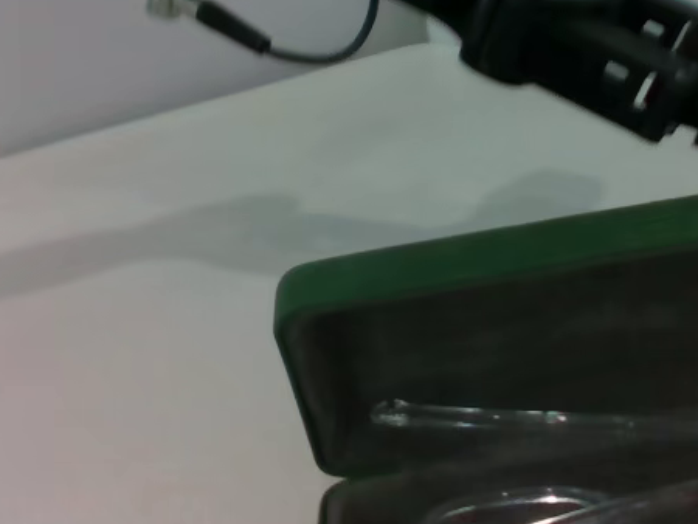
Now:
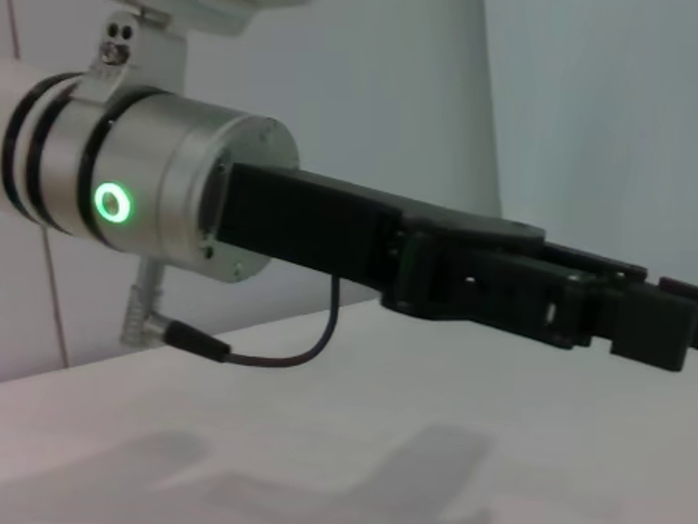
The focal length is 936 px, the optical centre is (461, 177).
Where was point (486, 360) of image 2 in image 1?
[416, 110]
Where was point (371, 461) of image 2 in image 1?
[312, 194]
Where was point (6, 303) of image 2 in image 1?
out of view
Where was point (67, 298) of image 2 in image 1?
out of view
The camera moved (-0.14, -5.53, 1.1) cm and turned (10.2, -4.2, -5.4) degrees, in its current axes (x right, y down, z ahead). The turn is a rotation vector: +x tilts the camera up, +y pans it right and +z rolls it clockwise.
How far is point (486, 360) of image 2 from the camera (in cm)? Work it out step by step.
Same point in image 1: (416, 110)
Lens distortion: small
Without the rotation = (416, 110) rotated by (-10.2, 4.2, 5.4) degrees = (483, 276)
Parallax in y = 276 - 360 = -84 px
Pixels from centre = 276 - 177 = 99 px
Depth = (focal length * move down - pixels from centre * move ahead) / parallax = (936 * (-5.53) - 99 * 1.1) / (-84) = (-5176.08 - 108.9) / (-84) = -5284.98 / (-84) = 62.9 cm
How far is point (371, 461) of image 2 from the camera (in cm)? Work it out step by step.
Same point in image 1: (312, 194)
Lens distortion: small
Without the rotation = (312, 194) rotated by (-10.2, 4.2, 5.4) degrees = (371, 351)
Parallax in y = 351 - 461 = -110 px
Pixels from centre = 351 - 177 = 174 px
Depth = (focal length * move down - pixels from centre * move ahead) / parallax = (936 * (-5.53) - 174 * 1.1) / (-110) = (-5176.08 - 191.4) / (-110) = -5367.48 / (-110) = 48.8 cm
